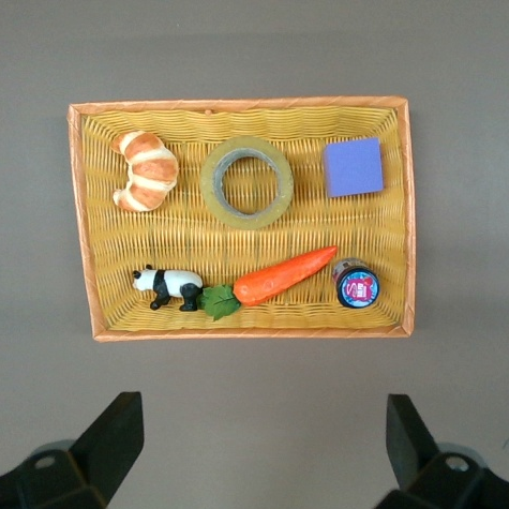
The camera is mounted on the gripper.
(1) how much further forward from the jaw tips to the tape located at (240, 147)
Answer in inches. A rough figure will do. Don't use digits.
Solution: Thirteen inches
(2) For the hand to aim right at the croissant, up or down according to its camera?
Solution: Up
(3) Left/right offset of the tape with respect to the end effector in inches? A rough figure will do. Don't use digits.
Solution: Left by two inches
